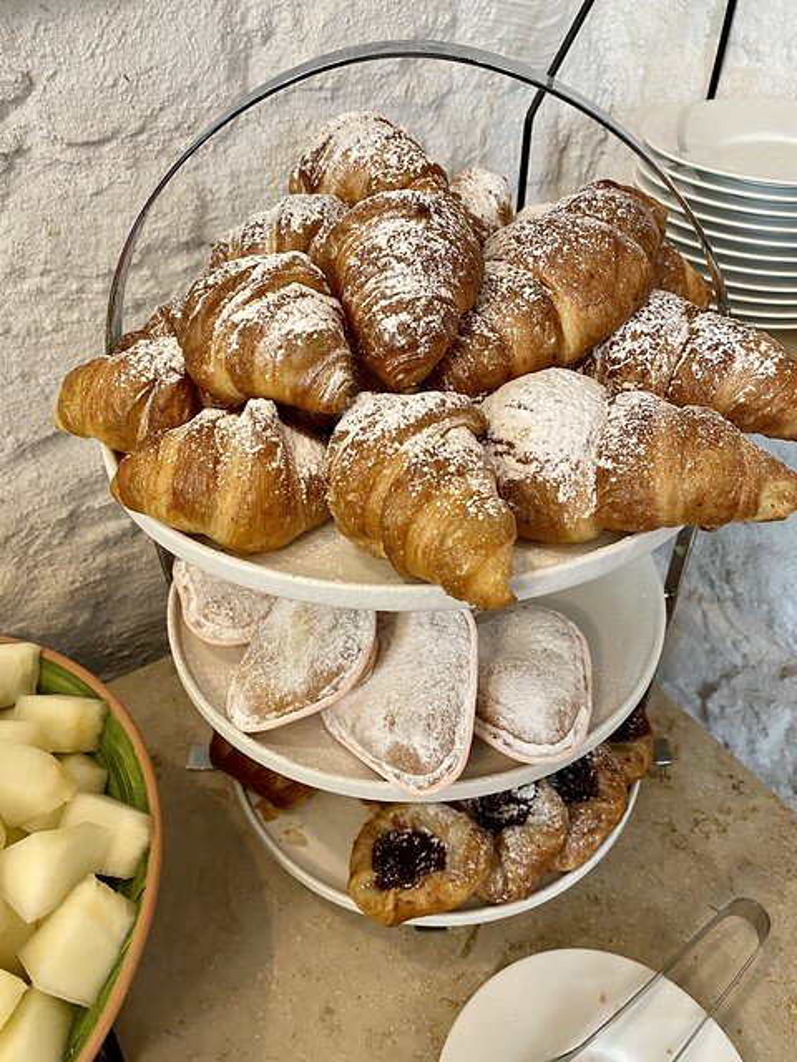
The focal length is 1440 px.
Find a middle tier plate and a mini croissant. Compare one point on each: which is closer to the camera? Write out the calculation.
Middle tier plate: at (487, 769), depth ≈ 72.6 cm
Mini croissant: at (229, 478), depth ≈ 61.8 cm
Compare the depths: 61.8 < 72.6
Answer: mini croissant
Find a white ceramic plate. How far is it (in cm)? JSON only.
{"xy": [376, 581], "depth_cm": 62.9}
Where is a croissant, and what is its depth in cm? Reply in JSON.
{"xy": [557, 287], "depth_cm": 65.8}
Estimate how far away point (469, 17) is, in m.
0.945
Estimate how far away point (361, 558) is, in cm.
64.3
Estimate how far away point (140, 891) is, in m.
0.713
